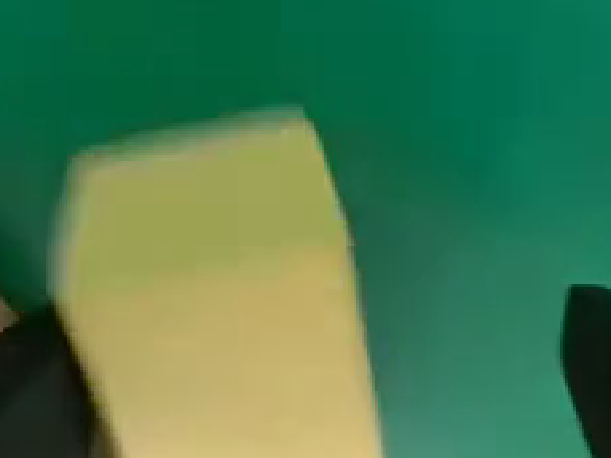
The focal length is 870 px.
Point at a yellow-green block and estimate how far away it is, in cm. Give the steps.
Location: (226, 370)
Edge pixels: (99, 419), (369, 361)
Apparent size = sqrt((369 - 99)^2 + (419 - 361)^2) = 276 px
Actual size: about 2.8 cm
Distance = focal length * actual size / apparent size = 870 * 2.8 / 276 = 8.8 cm
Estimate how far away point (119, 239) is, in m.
0.09
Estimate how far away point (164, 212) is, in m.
0.09
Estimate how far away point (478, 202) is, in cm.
11.7
